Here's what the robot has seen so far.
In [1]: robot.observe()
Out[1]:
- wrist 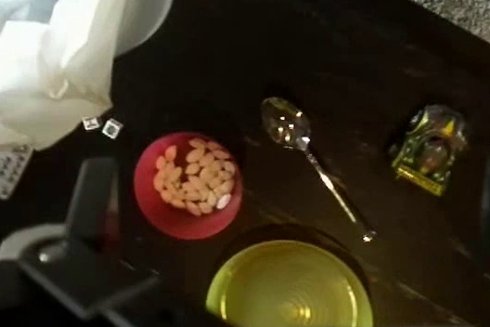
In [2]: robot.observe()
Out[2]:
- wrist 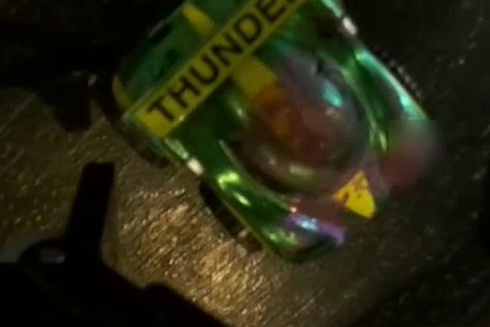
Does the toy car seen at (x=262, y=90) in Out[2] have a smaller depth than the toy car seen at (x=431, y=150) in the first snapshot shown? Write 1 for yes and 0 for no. 1
